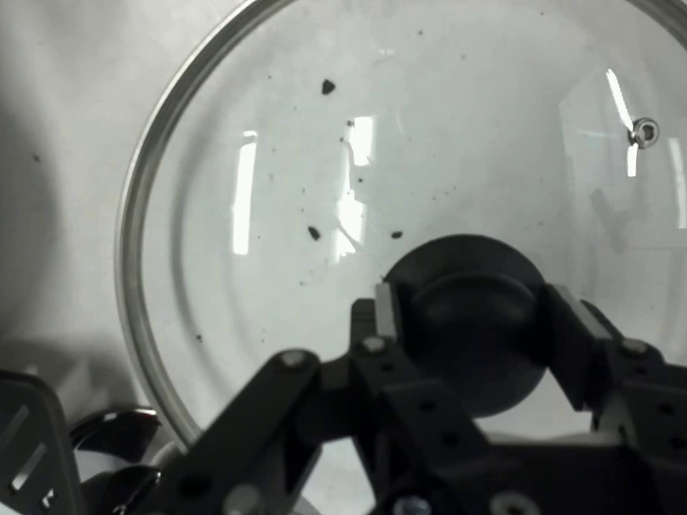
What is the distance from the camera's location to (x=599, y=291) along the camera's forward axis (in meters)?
0.221

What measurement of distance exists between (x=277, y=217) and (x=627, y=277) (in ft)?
0.503

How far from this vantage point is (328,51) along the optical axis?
20.6 cm

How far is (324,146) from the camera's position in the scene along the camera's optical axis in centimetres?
22.0

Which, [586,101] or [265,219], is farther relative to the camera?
[265,219]

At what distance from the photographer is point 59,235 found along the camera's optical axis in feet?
0.781

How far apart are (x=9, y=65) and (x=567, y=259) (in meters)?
0.242

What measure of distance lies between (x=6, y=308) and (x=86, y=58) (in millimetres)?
122

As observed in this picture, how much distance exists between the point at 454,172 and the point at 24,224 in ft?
0.617

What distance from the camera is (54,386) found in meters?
0.262

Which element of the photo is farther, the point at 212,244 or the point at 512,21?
the point at 212,244

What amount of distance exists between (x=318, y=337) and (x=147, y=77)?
131mm

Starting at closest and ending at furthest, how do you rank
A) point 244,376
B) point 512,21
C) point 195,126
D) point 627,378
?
point 627,378 < point 512,21 < point 195,126 < point 244,376

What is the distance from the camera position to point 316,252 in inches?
9.22

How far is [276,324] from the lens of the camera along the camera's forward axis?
245 millimetres

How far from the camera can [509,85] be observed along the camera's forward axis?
20.1 centimetres

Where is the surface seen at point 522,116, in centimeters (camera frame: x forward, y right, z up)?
(20.4, 7.1, 5.6)

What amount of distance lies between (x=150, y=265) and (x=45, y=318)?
0.193 feet

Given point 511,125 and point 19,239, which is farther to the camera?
point 19,239

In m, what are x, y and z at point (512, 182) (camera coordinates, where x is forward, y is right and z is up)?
(0.214, 0.070, 0.031)

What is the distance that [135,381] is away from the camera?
25.8cm

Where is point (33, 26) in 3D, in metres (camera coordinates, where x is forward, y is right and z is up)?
(0.212, -0.121, 0.090)

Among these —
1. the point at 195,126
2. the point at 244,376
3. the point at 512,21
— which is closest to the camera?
the point at 512,21
